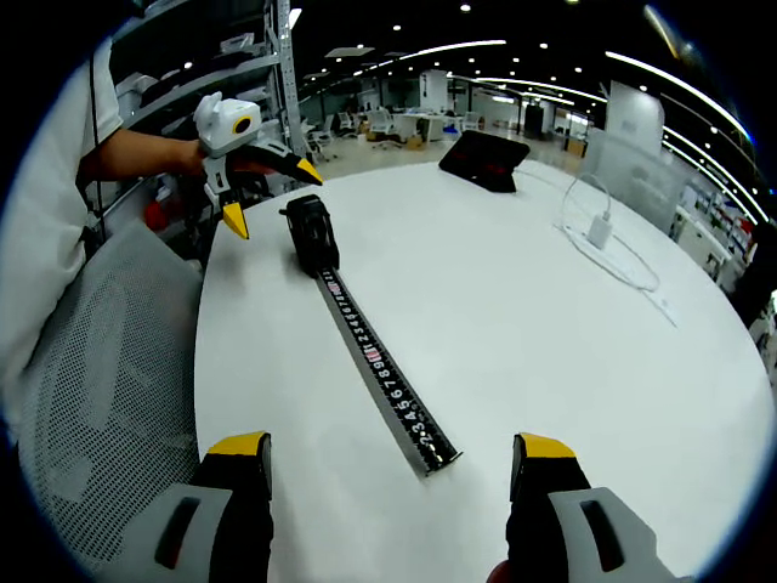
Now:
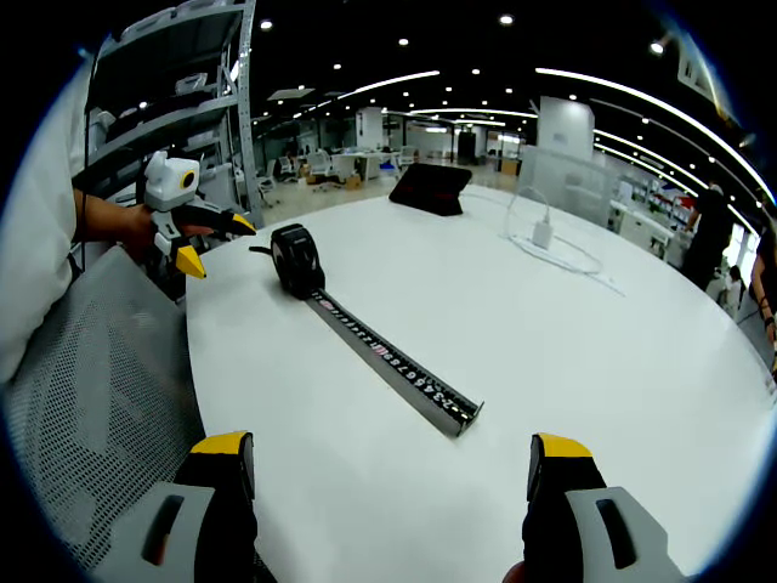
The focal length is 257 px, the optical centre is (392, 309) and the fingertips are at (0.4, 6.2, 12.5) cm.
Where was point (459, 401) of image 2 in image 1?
[439, 439]
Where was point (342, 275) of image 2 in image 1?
[362, 253]
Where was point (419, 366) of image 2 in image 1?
[408, 384]
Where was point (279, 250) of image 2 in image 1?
[291, 223]
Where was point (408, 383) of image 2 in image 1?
[389, 403]
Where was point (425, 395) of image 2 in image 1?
[403, 423]
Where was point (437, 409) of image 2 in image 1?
[411, 443]
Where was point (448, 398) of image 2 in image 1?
[428, 433]
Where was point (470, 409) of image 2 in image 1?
[448, 452]
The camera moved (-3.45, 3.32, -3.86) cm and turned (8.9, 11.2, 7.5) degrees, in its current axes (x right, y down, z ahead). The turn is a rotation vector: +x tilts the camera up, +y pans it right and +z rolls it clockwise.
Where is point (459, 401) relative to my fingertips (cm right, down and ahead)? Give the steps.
Same point in image 1: (439, 439)
Lens distortion: small
Without the rotation = (439, 439) rotated by (-8.9, -11.2, -7.5) degrees = (411, 485)
Shift in y = 485 - 401 = 84 px
Pixels from centre = 485 - 309 = 176 px
Depth = (focal length * move down - pixels from centre * move ahead) / shift = (257 * 3.32 - 176 * (-3.86)) / 84 = (853.24 - (-679.36)) / 84 = 1532.6 / 84 = 18.2 cm
Right of the camera ~ 5.1 cm
Down from the camera ~ 7.0 cm
From the fingertips = (right, down, depth) - fingertips = (5.1, 7.0, 18.2) - (0.4, 6.2, 12.5) = (4.7, 0.8, 5.7) cm
Would closing now pinch that exact spot? no
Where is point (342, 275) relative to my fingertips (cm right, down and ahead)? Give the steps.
Same point in image 1: (362, 253)
Lens distortion: small
Without the rotation = (362, 253) rotated by (-8.9, -11.2, -7.5) degrees = (306, 300)
Shift in x = 306 - 342 = -36 px
Pixels from centre = 306 - 392 = -86 px
Depth = (focal length * move right - pixels from centre * move ahead) / shift = (257 * (-3.45) - (-86) * (-3.86)) / (-36) = (-886.65 - 331.96) / (-36) = -1218.61 / (-36) = 33.9 cm
Right of the camera ~ -6.7 cm
Down from the camera ~ -4.6 cm
From the fingertips = (right, down, depth) - fingertips = (-6.7, -4.6, 33.9) - (0.4, 6.2, 12.5) = (-7.1, -10.8, 21.4) cm
Would closing now pinch that exact spot? no
